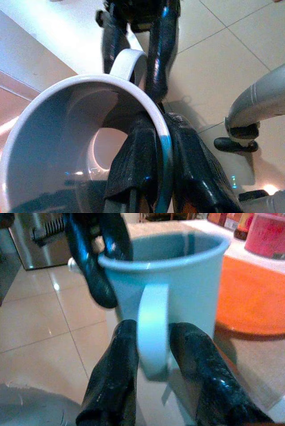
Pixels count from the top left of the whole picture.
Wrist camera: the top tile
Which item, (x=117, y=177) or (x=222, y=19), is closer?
(x=117, y=177)

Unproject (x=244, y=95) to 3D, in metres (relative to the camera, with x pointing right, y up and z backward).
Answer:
(0.236, 0.027, -0.424)

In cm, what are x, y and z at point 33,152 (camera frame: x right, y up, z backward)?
(-6.1, -2.6, -10.0)

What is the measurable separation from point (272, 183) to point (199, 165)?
0.778 m

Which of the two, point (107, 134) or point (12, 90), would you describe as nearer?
point (107, 134)

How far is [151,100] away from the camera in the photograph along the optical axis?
0.261 ft

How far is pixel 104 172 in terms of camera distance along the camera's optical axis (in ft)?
0.457

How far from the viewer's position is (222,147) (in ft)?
2.360

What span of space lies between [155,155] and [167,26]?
0.093m

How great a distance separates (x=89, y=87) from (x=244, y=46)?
3.061 feet

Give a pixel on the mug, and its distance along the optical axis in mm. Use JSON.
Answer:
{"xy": [53, 146], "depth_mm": 112}

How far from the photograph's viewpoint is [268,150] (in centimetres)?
68.7

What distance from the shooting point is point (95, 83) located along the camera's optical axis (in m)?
0.090

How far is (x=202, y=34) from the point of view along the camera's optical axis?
947 millimetres

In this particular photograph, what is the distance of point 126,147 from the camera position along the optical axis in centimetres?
6.8

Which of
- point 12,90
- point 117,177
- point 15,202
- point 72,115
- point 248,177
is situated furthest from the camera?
point 248,177

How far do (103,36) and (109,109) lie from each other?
2.35 inches

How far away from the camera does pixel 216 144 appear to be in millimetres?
728
